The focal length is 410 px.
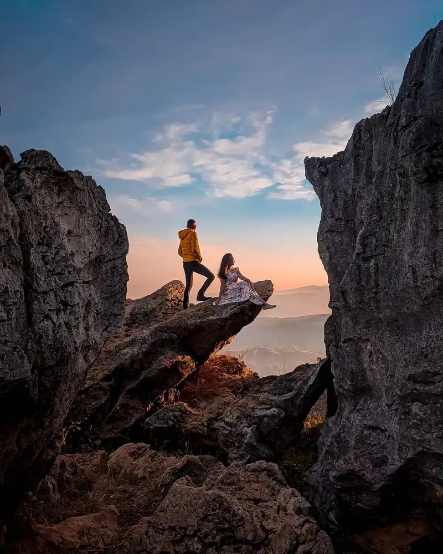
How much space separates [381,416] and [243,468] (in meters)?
2.74

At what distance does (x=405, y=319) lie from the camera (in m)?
7.29

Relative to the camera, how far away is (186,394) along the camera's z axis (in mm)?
13383

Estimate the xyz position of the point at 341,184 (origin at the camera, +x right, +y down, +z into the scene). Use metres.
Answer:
(2.91, -2.25, 10.00)

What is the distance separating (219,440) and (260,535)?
5.32 meters

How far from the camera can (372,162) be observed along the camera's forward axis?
8.93 m

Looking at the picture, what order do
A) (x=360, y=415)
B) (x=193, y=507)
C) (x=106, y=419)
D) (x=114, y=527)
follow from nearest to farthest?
(x=193, y=507), (x=114, y=527), (x=360, y=415), (x=106, y=419)

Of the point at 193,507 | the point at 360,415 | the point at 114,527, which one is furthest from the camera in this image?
the point at 360,415

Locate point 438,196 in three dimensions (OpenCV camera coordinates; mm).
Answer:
(3531, -1300, 6695)

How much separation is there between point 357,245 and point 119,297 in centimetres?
472

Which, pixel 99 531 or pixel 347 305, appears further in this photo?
pixel 347 305

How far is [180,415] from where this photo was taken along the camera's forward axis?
453 inches

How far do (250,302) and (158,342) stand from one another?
3.09 m

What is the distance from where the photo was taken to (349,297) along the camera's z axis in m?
8.34

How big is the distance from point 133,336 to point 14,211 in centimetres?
862

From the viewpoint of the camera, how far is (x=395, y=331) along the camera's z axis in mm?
7492

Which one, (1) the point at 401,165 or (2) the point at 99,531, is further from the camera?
(1) the point at 401,165

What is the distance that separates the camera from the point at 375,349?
26.0 ft

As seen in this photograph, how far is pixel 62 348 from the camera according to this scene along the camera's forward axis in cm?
565

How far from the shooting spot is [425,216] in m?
6.78

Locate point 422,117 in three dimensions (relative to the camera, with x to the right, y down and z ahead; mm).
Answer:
(3392, -2683, 6945)

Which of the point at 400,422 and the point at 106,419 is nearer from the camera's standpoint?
the point at 400,422

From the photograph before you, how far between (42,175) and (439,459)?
7.69m
